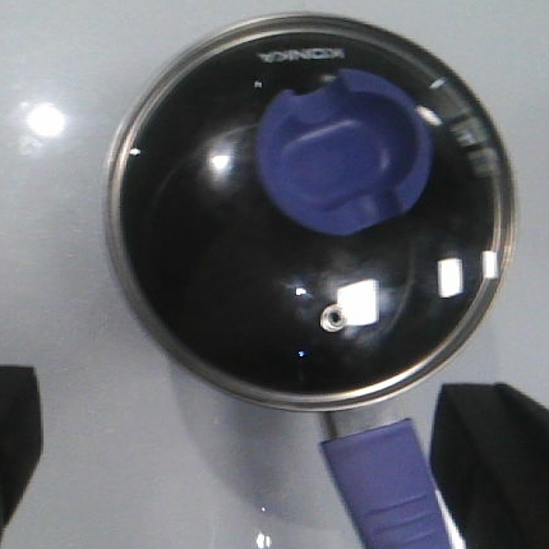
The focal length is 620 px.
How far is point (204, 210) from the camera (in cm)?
25.7
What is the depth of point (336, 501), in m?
0.322
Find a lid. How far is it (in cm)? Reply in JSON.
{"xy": [310, 194], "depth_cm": 21.4}
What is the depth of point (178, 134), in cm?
26.8
